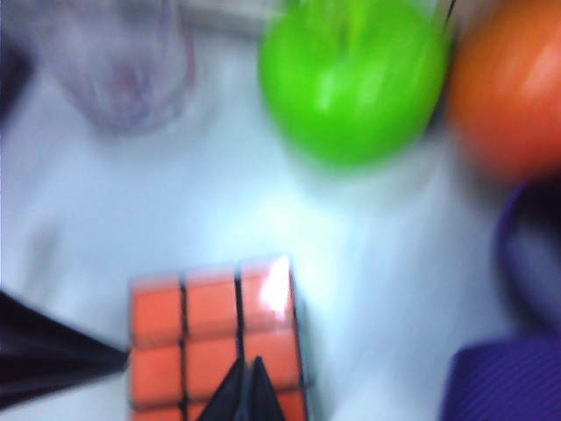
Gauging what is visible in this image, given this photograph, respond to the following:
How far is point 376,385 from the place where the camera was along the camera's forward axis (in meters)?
0.175

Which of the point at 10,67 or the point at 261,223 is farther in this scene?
the point at 10,67

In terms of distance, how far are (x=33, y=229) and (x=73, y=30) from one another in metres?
0.117

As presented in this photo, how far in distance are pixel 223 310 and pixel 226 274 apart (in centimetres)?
1.3

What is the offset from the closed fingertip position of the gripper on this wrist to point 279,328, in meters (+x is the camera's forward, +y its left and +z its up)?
(0.041, -0.007, -0.004)

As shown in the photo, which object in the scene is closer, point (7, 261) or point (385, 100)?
point (385, 100)

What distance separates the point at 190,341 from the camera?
0.139 metres

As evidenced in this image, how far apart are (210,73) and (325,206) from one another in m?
0.113

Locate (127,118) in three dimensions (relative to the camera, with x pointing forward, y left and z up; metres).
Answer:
(0.226, 0.089, 0.051)

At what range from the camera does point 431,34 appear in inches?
6.19

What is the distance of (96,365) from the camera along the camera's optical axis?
0.142 meters

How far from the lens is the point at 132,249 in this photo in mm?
213

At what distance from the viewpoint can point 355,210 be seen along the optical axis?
0.670 ft

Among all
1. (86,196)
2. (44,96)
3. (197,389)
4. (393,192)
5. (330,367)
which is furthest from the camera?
(44,96)

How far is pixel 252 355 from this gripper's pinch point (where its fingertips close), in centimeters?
4.1

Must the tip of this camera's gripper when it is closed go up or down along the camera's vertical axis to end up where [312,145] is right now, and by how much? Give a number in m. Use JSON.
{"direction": "up", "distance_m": 0.065}

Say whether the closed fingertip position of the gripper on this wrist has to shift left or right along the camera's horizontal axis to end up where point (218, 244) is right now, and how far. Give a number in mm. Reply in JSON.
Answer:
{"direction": "left", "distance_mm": 26}

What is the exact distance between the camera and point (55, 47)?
0.579 feet

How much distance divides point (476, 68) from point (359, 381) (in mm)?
140

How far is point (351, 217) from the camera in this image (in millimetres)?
203

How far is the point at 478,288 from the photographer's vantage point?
0.183m

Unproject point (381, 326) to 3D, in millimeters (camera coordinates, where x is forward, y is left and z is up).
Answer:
(183, -44, -54)

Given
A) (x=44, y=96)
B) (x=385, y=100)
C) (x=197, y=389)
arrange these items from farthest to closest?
(x=44, y=96), (x=385, y=100), (x=197, y=389)

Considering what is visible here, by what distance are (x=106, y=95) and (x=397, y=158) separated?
0.506 feet

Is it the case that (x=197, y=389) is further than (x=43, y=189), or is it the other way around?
(x=43, y=189)

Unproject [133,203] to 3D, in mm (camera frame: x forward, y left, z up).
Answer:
(223, 85, 3)

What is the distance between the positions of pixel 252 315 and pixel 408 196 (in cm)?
10.7
